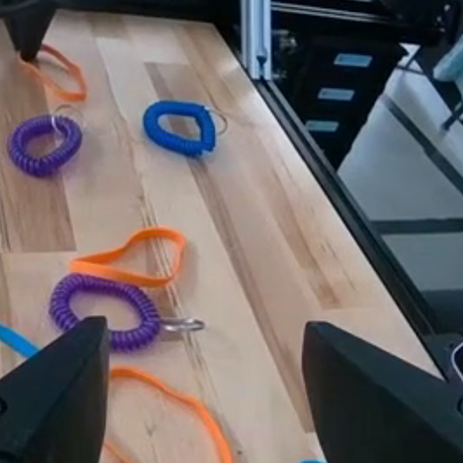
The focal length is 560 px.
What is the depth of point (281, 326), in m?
0.302
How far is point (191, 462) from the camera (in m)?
0.238
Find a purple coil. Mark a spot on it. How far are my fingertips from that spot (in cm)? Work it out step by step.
Where the fingertips would meet: at (208, 354), depth ≈ 11.0 cm
Purple coil: at (45, 123), depth ≈ 37.4 cm
Forward = object depth - fingertip depth = 37.4 - 11.0 = 26.4 cm
Right of the fingertips ≈ -8.3 cm
Down from the fingertips ≈ -10.7 cm
Straight-line distance = sqrt(forward^2 + right^2 + down^2) = sqrt(26.4^2 + (-8.3)^2 + (-10.7)^2) = 29.7 cm
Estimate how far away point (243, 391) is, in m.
0.269
